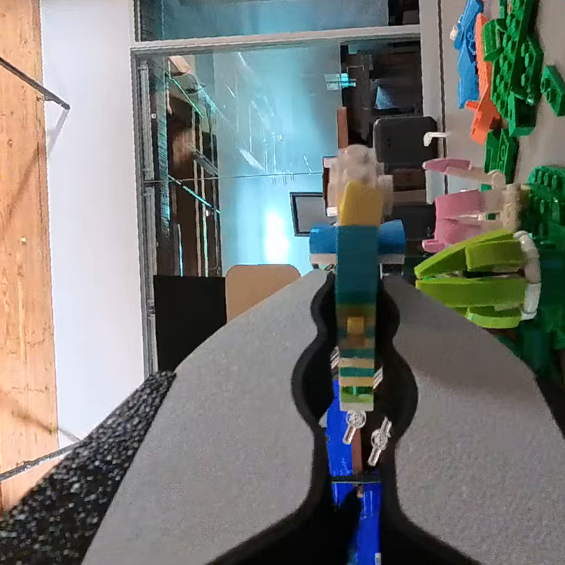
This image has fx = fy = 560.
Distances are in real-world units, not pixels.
[request] Distance from the point at (196,232) to the point at (370,556)? Tell me briefly.
[reply] Best guess: 2.94 meters.
[request] How far from the camera would you say the point at (514,366) is? Tell me briefly.
[reply] Depth: 0.09 meters.
[request] Looking at this photo, what's the depth of the point at (370,556)? Tell me briefly.
[reply] Depth: 1.77 meters.
[request] how far between the point at (364,285) and the point at (514,366)
Tell me briefly.
[reply] Just about 0.03 meters.
